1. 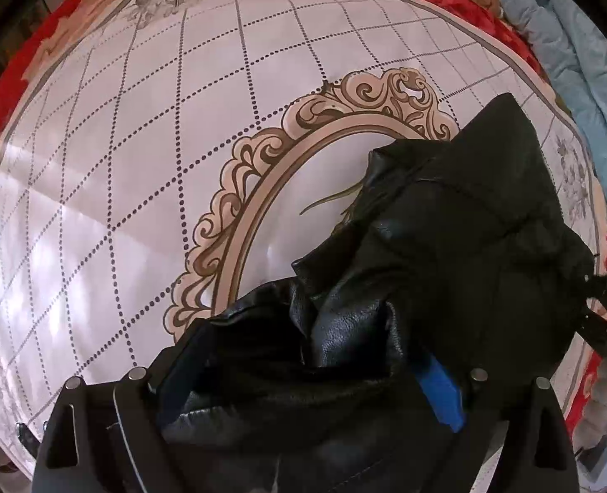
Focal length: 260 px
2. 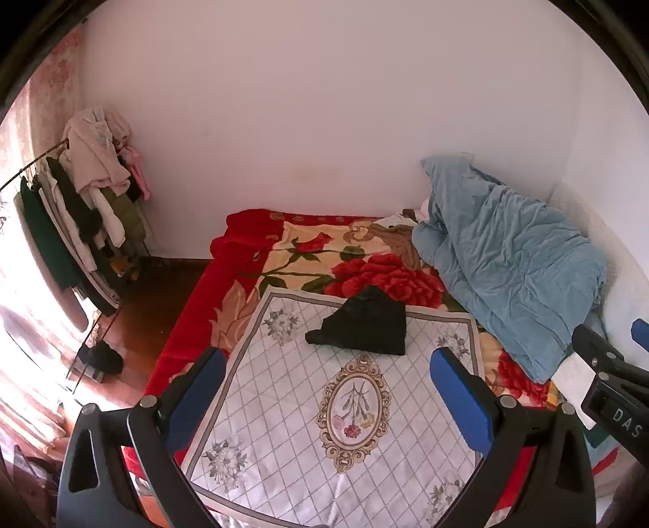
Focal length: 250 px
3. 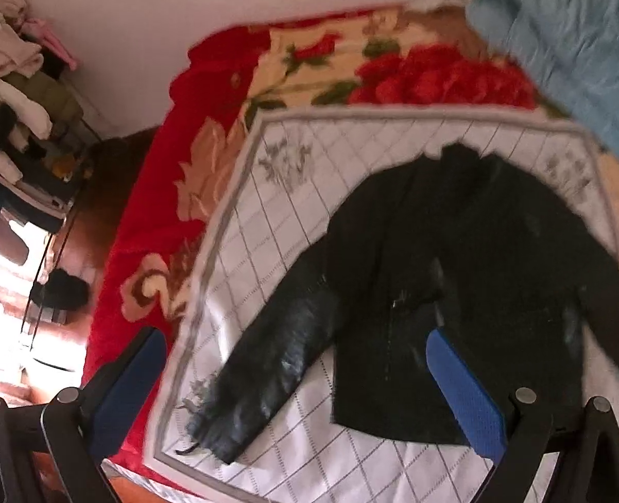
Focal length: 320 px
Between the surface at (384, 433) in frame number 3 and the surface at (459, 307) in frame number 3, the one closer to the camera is the surface at (384, 433) in frame number 3.
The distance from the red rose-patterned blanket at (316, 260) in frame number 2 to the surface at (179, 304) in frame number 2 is one hundred four centimetres.
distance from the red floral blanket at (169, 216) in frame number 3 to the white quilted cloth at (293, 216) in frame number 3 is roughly twenty-nine centimetres
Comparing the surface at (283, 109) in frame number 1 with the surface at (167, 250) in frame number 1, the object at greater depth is the surface at (283, 109) in frame number 1.
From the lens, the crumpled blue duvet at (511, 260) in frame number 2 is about seventy-seven centimetres away.
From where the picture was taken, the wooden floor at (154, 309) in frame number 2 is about one hundred forty centimetres away.
